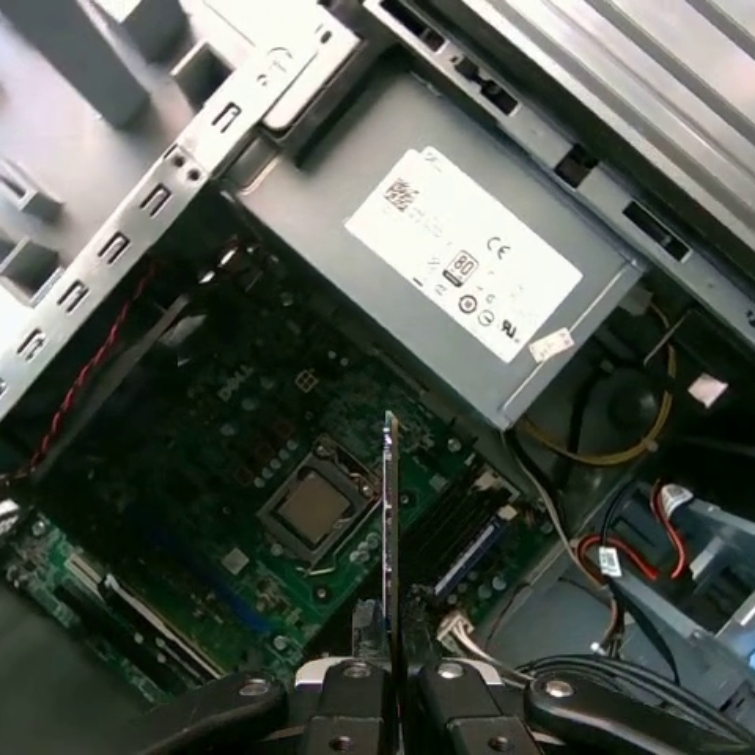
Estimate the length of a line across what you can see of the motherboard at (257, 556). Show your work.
Actual size ≈ 24.5 cm
Endpoints: (143, 692), (405, 382)
Apparent size = √((405 - 143)² + (692 - 382)²) = 406 px
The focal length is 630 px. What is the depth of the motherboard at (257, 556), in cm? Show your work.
Depth = focal length · actual size / apparent size = 630 · 24.5 / 406 = 38.0 cm
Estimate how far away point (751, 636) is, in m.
0.221
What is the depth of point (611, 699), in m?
0.106
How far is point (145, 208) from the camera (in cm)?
21.5
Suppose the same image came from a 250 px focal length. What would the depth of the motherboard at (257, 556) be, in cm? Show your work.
Depth = focal length · actual size / apparent size = 250 · 24.5 / 406 = 15.1 cm
